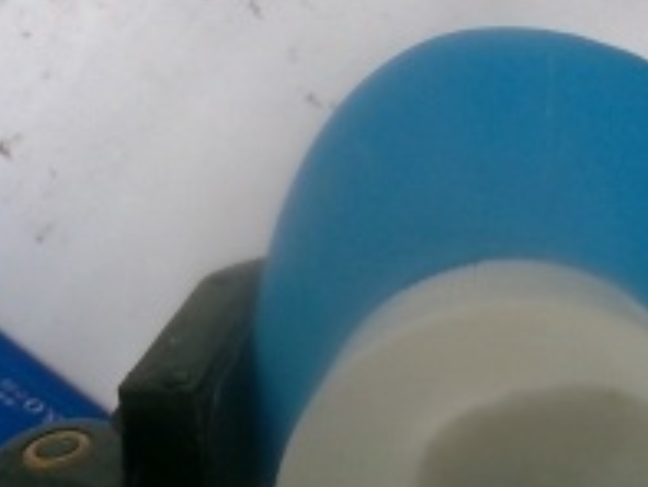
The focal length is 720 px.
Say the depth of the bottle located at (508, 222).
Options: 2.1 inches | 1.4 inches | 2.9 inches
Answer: 2.9 inches
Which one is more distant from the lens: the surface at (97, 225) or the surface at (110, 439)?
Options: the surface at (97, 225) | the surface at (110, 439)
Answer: the surface at (97, 225)
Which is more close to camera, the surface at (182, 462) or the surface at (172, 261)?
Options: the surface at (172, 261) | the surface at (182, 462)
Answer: the surface at (182, 462)
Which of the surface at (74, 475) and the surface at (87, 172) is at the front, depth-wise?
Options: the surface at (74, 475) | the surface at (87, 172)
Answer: the surface at (74, 475)
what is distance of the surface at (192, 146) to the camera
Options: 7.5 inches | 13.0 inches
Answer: 13.0 inches
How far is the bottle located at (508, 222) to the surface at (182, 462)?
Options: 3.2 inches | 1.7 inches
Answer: 1.7 inches
